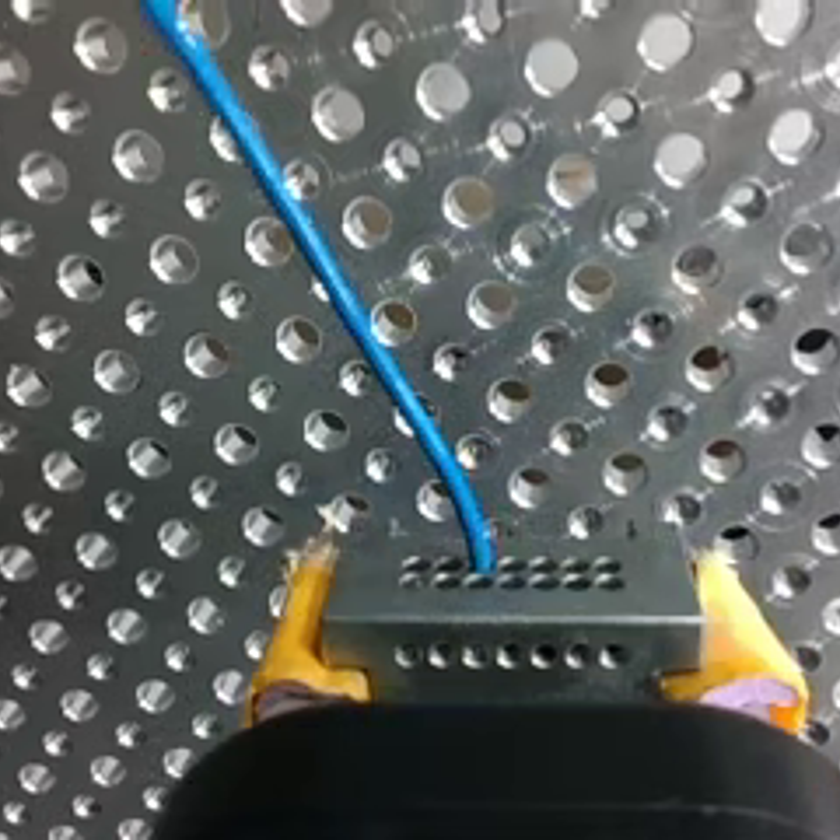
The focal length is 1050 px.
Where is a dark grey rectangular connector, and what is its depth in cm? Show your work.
Position in the image: (565, 628)
Opposite edges: (327, 621), (701, 621)
Size in the image = 701 - 327 = 374 px
Real size ≈ 4.1 cm
Depth = focal length × real size / size in the image = 1050 × 4.1 / 374 = 11.5 cm
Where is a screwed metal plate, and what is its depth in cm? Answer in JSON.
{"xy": [785, 253], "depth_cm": 19.7}
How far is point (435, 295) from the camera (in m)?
0.206
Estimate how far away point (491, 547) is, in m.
0.126
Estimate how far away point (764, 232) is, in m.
0.195
